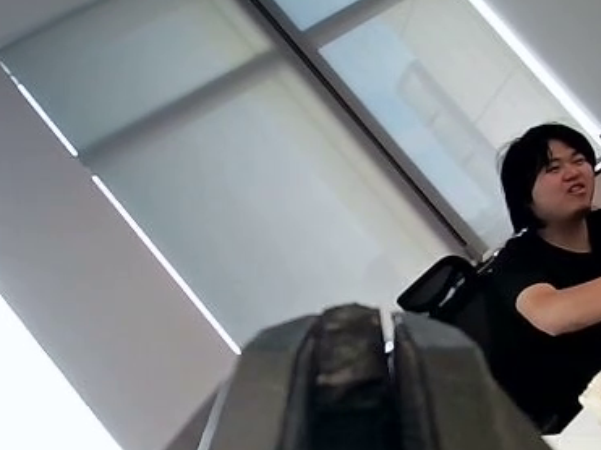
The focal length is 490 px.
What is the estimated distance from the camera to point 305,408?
0.072 metres

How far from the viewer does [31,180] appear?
6.217 feet

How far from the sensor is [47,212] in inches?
73.27

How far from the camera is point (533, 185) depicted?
115.9 centimetres

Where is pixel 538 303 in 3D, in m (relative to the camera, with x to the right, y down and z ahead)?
(0.524, 0.169, 1.033)

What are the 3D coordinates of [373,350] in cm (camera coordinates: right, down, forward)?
(1.3, 2.3, 8.7)

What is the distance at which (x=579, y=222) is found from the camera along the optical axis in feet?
3.728

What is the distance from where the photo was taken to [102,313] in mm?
1764

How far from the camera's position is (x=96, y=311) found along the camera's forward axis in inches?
69.35

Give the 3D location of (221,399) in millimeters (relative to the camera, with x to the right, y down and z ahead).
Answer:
(-12, 26, 72)

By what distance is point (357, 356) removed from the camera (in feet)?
0.281

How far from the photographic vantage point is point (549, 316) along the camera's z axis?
1000 millimetres
